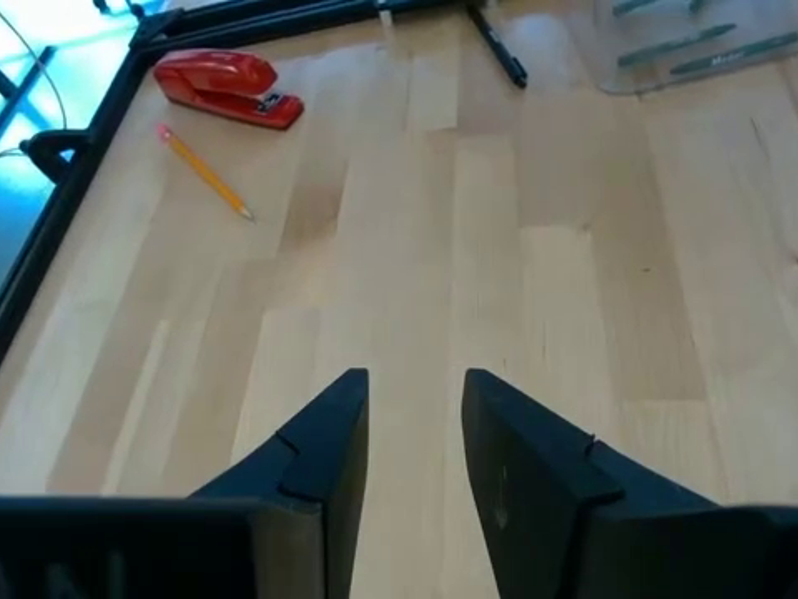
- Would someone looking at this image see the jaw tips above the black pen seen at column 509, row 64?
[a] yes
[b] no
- [b]
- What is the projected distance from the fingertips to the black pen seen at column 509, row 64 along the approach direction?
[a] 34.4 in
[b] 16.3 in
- [b]
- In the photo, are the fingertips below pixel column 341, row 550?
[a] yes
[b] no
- [b]
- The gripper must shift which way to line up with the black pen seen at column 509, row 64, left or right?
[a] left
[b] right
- [b]
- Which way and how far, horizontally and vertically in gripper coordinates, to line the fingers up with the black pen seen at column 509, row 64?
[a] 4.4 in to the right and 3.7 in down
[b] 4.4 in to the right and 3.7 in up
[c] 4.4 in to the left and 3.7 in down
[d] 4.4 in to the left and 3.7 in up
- [b]
